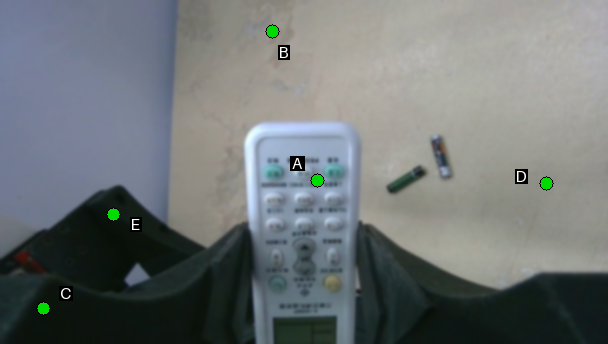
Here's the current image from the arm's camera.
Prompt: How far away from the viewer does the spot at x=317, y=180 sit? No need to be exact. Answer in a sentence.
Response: I'd say 13 cm.

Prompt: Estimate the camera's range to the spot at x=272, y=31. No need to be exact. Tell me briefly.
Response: Depth: 46 cm.

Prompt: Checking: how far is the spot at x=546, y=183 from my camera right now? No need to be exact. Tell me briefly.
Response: Maybe 26 cm.

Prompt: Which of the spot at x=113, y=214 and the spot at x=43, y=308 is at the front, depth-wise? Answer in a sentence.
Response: The spot at x=43, y=308 is in front.

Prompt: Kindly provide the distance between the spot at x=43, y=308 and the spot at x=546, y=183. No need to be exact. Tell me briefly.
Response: 32 cm

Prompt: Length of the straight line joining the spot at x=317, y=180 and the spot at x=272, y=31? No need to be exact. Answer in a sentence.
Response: I'd say 40 cm.

